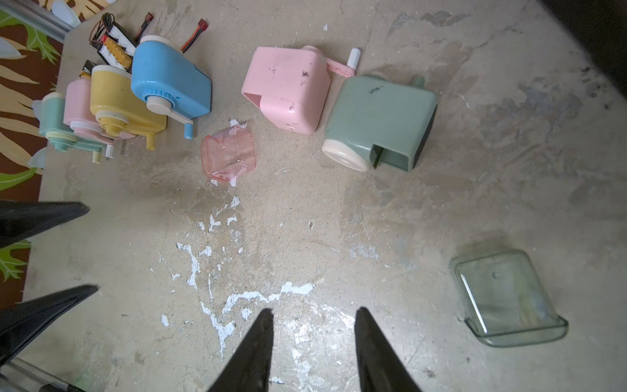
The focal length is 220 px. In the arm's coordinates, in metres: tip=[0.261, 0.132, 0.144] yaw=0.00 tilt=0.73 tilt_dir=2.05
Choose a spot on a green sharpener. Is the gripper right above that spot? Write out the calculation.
Green sharpener: pixel (379, 121)
Where the gripper would land: (364, 273)
Error right in the image ≈ 0.025 m
Error up in the image ≈ 0.117 m
Image right, in the arm's axes = (cos(yaw), sin(yaw)) = (cos(0.00), sin(0.00)) = (1.000, 0.000)
Image up, in the arm's axes = (-sin(yaw), cos(yaw)) = (0.000, 1.000)
Move = error right × image right + error up × image up = 0.025 × (1.000, 0.000) + 0.117 × (0.000, 1.000) = (0.025, 0.117) m
New position = tip + move = (0.261, 0.132) + (0.025, 0.117) = (0.286, 0.249) m
Length of the move = √(0.025² + 0.117²) = 0.120 m
Lined up (within 0.02 m)? 0.120 ≥ 0.02, so no
